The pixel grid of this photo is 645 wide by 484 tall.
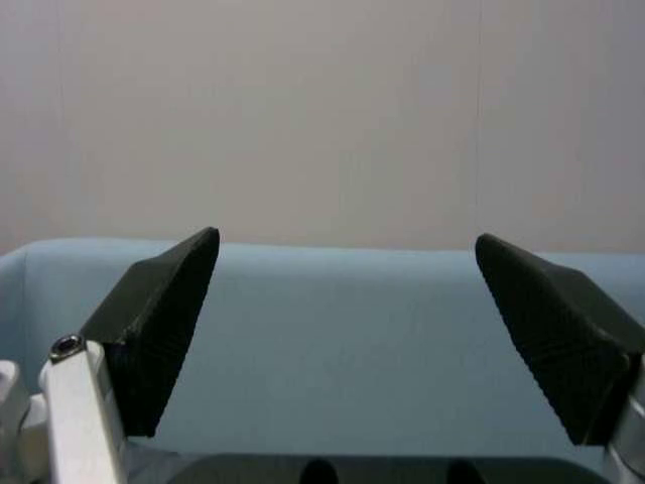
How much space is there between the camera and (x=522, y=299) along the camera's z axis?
0.10 m

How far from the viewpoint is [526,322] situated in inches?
3.88

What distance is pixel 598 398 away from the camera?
0.07 metres

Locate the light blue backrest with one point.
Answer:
(343,344)

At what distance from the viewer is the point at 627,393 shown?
73 millimetres

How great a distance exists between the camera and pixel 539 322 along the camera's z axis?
0.307 ft

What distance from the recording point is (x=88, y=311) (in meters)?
0.45

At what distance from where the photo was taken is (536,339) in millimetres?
95

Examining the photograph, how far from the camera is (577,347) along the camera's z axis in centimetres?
8.1
